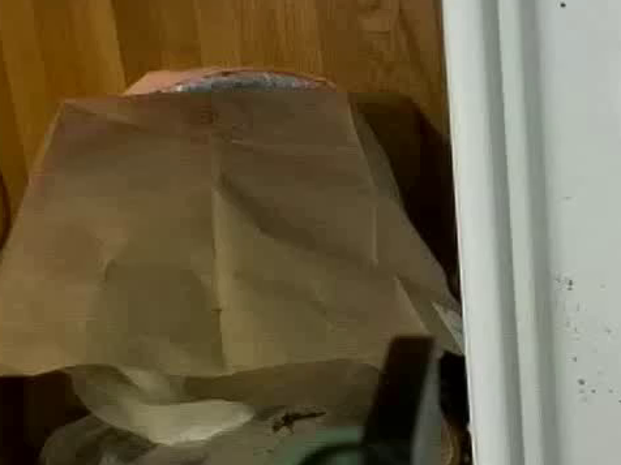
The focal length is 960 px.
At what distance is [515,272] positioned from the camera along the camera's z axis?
410 millimetres

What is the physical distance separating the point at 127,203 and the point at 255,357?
0.197 m

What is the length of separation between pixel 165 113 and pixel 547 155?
53.3 centimetres

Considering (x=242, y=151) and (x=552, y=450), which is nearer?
(x=552, y=450)

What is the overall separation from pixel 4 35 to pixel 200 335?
1.204 metres

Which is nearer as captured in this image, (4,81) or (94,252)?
(94,252)

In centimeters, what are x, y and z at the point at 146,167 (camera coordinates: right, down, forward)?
(-11.7, -4.8, 75.8)

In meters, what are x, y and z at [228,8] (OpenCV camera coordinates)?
(-0.115, -0.337, 1.516)

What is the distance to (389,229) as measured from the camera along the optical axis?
0.693 meters

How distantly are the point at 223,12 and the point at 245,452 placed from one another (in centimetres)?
102.4

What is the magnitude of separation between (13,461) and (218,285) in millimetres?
156

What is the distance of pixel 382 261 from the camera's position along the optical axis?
652 mm

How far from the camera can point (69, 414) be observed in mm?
623

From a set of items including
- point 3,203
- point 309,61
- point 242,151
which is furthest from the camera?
point 3,203

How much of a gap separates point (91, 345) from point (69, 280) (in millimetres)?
73

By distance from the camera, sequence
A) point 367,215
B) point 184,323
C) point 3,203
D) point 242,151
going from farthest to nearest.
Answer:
point 3,203 → point 242,151 → point 367,215 → point 184,323

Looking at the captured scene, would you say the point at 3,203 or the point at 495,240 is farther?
the point at 3,203

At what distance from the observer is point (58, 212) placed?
690mm

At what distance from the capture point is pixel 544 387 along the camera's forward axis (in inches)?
16.55

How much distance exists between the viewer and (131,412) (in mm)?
597

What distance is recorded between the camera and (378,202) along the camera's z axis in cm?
72.5

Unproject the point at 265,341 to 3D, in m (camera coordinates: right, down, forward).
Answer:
(-0.024, 0.063, 0.559)

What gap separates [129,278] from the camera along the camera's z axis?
1.981 ft
